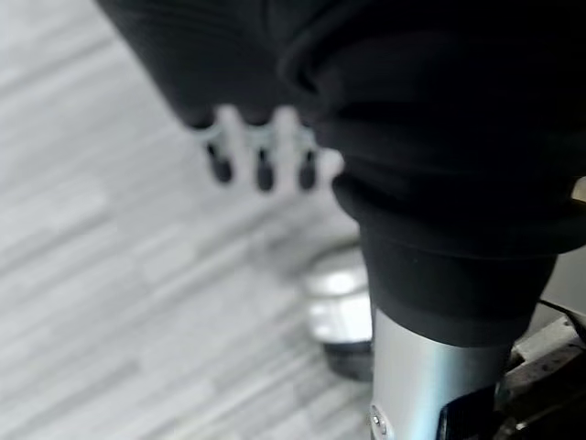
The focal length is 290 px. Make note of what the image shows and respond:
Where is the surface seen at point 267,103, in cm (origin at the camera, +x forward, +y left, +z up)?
(9.2, 1.0, 4.3)

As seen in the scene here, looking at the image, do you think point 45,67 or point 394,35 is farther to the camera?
point 45,67

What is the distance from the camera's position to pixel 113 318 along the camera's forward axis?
1.409ft

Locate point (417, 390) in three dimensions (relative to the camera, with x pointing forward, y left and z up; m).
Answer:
(0.205, -0.085, -0.109)

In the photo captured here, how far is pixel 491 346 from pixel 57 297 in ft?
1.781

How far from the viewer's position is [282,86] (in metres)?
0.086

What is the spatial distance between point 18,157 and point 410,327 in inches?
23.39

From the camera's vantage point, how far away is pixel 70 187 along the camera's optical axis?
0.441 meters

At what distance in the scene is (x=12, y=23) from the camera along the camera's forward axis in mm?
456

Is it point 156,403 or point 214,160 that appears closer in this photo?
point 214,160

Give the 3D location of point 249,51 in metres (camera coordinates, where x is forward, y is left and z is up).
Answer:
(0.076, 0.013, 0.049)

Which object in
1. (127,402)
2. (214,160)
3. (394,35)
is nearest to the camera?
(394,35)

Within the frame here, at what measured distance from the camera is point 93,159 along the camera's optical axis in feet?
1.462

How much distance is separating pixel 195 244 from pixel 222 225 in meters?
0.050

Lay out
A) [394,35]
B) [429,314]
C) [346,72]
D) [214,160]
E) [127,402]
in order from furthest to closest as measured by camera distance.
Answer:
[127,402]
[214,160]
[429,314]
[394,35]
[346,72]

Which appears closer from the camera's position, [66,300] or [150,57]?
[150,57]

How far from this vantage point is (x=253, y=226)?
0.446 m

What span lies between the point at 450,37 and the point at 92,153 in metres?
0.514

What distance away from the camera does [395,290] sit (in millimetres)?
182

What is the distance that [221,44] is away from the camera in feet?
0.248

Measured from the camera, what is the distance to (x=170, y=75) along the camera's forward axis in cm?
8.4

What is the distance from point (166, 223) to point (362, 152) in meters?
0.406

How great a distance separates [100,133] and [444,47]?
20.12 inches
